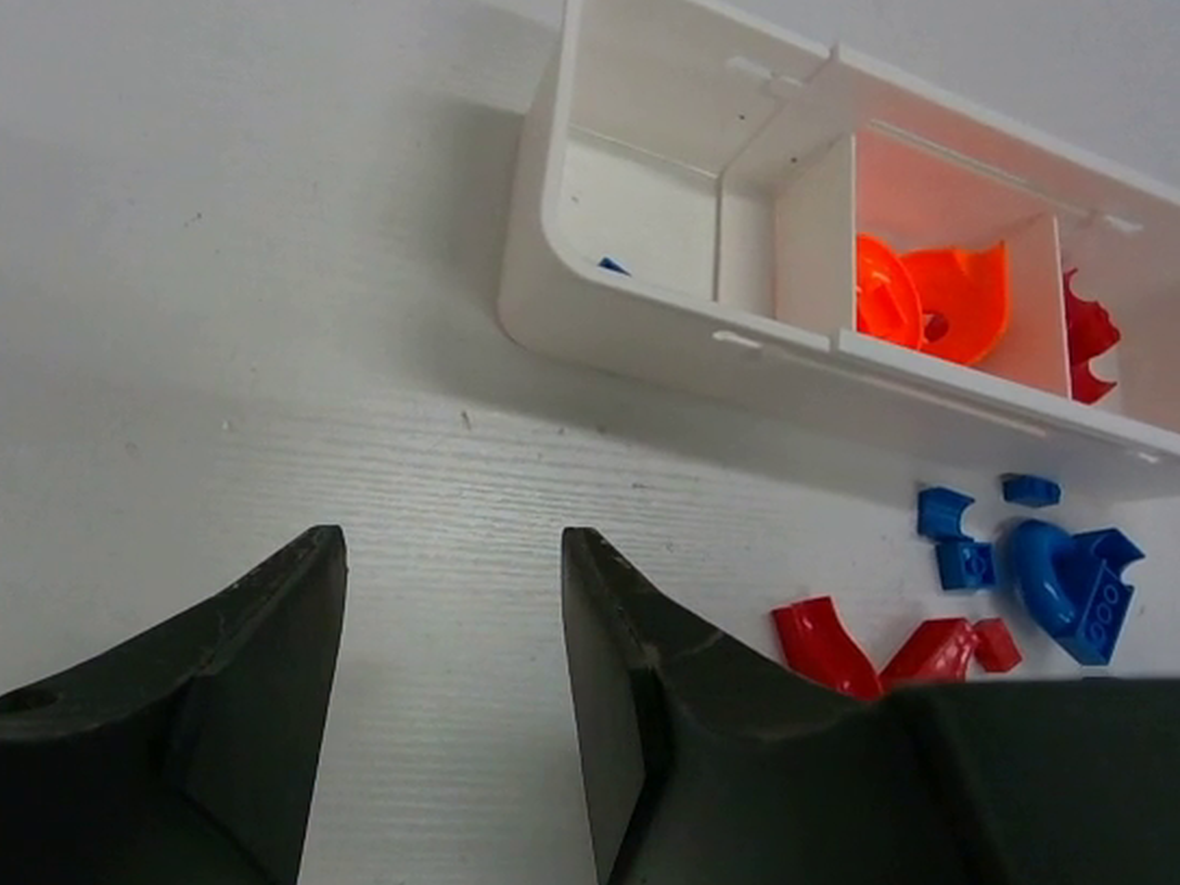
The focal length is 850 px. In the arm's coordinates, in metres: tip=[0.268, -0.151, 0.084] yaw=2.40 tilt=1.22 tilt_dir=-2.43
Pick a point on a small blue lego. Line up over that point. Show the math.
Small blue lego: at (1024, 489)
Where the gripper would land: (374, 605)
Gap right in the picture ≈ 0.232 m
Gap up in the picture ≈ 0.050 m
Picture right, in the arm's axes = (cos(yaw), sin(yaw)) = (cos(2.40), sin(2.40)) = (-0.737, 0.675)
Picture up, in the arm's axes = (-sin(yaw), cos(yaw)) = (-0.675, -0.737)
Move = gap right × picture right + gap up × picture up = 0.232 × (-0.737, 0.675) + 0.050 × (-0.675, -0.737) = (-0.205, 0.120) m
Target = tip + move = (0.268, -0.151) + (-0.205, 0.120) = (0.063, -0.031) m
Length of the move = √((-0.205)² + 0.120²) = 0.238 m
Lined up before moving (within 0.02 m)? 0.238 ≥ 0.02, so no
